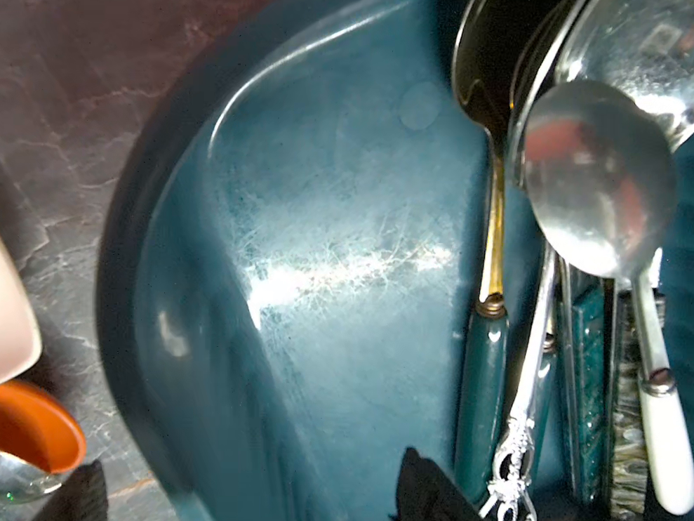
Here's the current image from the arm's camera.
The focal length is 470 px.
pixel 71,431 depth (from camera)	4.9 inches
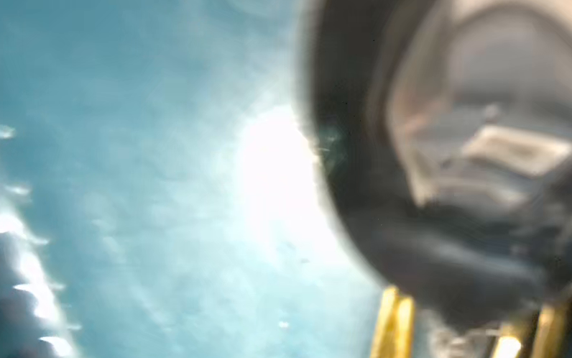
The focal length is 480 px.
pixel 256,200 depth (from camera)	3.7 inches
